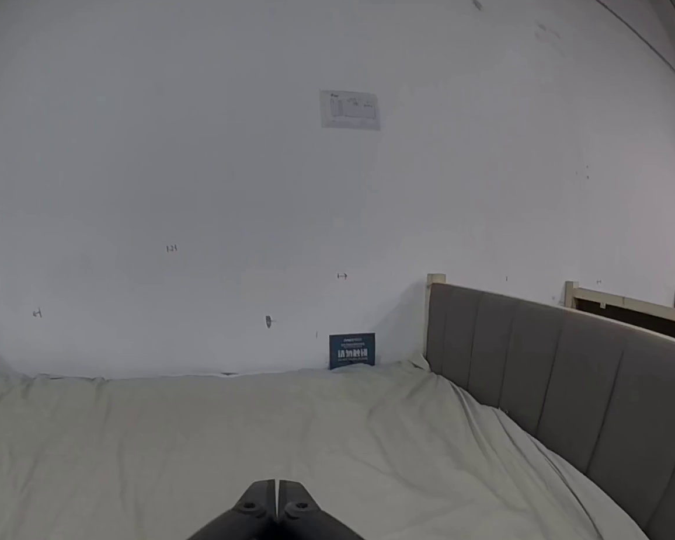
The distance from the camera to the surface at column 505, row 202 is 133.5 cm.
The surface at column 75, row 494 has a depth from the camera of 35.6 cm.
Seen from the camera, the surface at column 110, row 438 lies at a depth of 56.2 cm.
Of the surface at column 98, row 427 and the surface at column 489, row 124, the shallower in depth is the surface at column 98, row 427.
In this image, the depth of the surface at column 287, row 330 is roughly 116.8 cm.
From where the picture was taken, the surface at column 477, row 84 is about 129.5 cm away.
